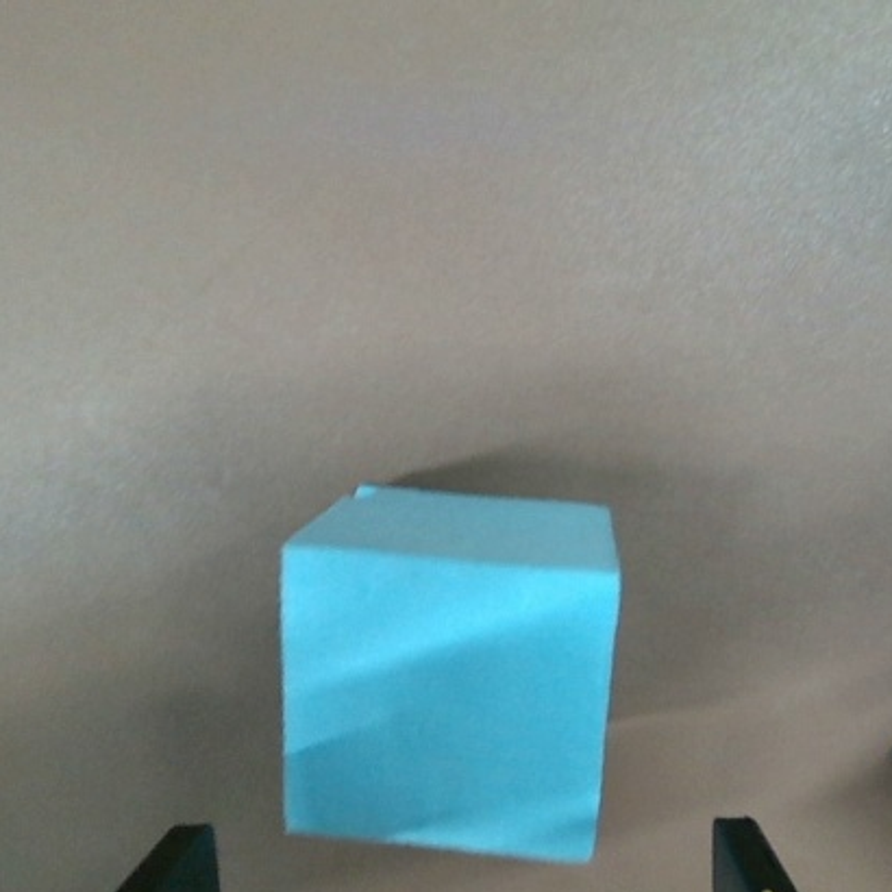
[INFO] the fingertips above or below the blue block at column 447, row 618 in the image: below
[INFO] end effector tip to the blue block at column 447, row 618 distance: 4.4 centimeters
